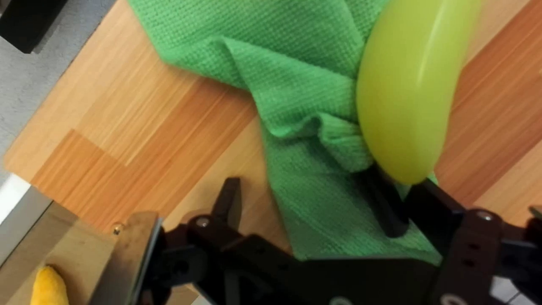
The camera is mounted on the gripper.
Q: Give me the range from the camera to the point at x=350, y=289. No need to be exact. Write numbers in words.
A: eight centimetres
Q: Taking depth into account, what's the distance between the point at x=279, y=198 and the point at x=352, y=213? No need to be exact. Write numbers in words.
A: four centimetres
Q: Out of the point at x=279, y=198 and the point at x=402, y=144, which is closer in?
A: the point at x=402, y=144
